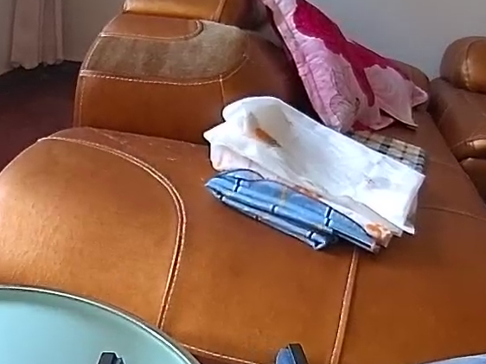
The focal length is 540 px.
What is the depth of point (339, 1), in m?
2.24
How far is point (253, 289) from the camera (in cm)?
75.3
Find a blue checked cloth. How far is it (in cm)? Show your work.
Position in the image: (246, 191)
Edge pixels: (216, 175), (372, 251)
Size in pixels = √((372 − 216)² + (251 − 175)²) = 174 px
True size ≈ 27.9 cm
Distance = focal length × true size ÷ size in pixels = 540 × 27.9 ÷ 174 = 86.6 cm
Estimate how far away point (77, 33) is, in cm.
252.5
